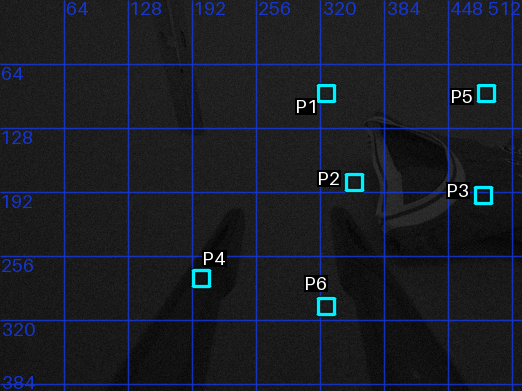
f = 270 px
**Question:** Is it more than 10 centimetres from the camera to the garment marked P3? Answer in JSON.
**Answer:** {"answer": true}

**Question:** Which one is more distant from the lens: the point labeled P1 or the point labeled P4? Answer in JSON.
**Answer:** {"answer": "point labeled P1"}

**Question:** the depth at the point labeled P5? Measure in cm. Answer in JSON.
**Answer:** {"answer_cm": 68.0}

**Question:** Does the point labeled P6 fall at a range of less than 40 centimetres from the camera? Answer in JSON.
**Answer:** {"answer": true}

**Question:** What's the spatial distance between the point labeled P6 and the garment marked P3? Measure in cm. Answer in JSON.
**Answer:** {"answer_cm": 15.9}

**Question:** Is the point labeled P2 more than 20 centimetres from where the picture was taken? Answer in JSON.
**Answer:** {"answer": true}

